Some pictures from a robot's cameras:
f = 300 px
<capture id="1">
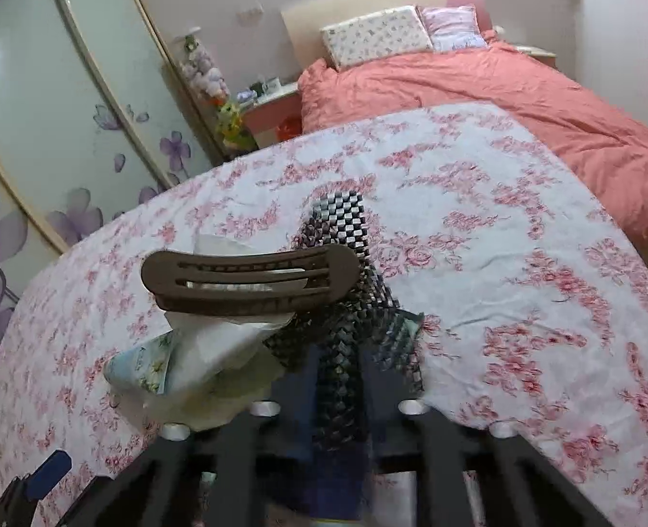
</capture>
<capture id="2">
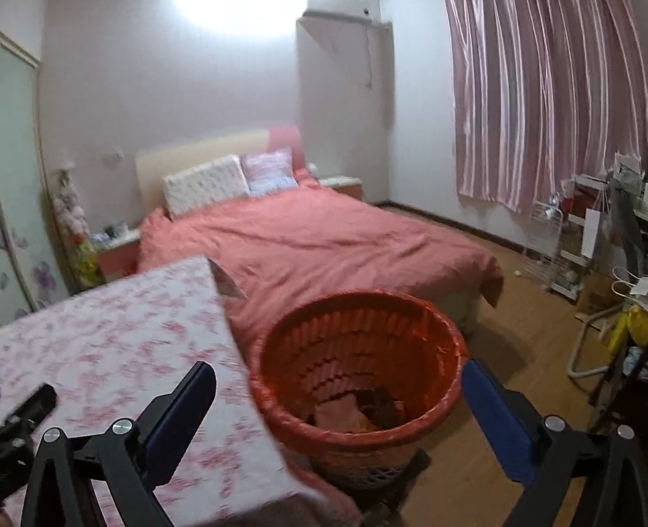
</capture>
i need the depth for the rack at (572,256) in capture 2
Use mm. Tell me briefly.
That's 1344 millimeters.

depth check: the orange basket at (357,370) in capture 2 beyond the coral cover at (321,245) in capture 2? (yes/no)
No.

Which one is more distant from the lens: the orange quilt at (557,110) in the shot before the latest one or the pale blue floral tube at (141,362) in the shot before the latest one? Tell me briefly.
I think the orange quilt.

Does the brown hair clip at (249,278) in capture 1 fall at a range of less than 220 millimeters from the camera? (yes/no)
Yes.

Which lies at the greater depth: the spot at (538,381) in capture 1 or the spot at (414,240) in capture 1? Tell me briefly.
The spot at (414,240) in capture 1 is the more distant one.

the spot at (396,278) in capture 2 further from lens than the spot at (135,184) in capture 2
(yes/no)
No.

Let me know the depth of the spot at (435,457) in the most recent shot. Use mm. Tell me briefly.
Its depth is about 784 millimeters.

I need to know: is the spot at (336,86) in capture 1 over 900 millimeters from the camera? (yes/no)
Yes.

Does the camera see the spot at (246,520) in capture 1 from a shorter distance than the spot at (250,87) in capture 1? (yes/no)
Yes.

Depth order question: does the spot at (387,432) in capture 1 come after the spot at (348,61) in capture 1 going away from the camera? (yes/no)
No.

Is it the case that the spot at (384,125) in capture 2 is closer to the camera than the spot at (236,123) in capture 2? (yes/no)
No.

